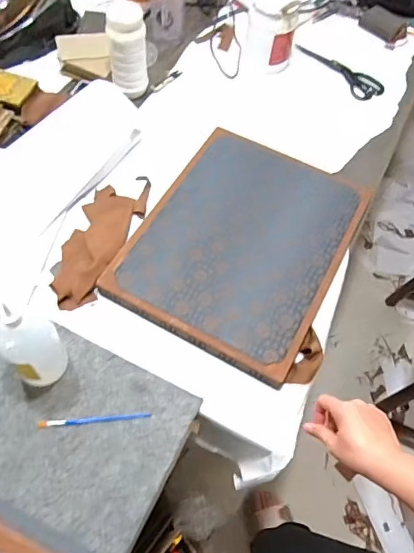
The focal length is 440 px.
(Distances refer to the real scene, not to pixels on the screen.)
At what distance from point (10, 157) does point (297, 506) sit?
1229mm

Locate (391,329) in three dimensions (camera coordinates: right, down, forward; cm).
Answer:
(65.8, 18.9, 159.4)

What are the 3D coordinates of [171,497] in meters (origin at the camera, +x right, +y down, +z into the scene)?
(-0.078, 0.489, 0.967)

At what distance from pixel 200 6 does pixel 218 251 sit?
0.827 metres

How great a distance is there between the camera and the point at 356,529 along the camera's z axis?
126.8cm

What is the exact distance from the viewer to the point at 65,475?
2.030 ft

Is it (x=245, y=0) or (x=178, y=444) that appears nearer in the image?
(x=178, y=444)

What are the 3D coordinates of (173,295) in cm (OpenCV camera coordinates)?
(-5.7, 3.3, 75.4)

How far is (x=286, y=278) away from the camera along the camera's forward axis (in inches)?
31.03

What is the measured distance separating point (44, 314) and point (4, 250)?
6.56 inches

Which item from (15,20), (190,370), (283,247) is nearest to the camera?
(190,370)

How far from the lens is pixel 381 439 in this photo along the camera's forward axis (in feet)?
1.743

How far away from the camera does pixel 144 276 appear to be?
2.522ft

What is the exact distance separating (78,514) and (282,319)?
0.422 meters

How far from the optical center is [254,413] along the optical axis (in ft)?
2.284

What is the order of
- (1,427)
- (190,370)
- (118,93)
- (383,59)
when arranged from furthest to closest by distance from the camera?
(383,59)
(118,93)
(190,370)
(1,427)

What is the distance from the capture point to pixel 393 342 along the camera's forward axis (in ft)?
5.142

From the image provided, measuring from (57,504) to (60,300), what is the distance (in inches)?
12.53

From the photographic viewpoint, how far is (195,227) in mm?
830

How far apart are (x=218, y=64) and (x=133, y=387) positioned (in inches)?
32.64

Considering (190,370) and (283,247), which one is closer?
(190,370)

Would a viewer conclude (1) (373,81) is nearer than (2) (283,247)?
No

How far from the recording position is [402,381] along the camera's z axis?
4.885ft
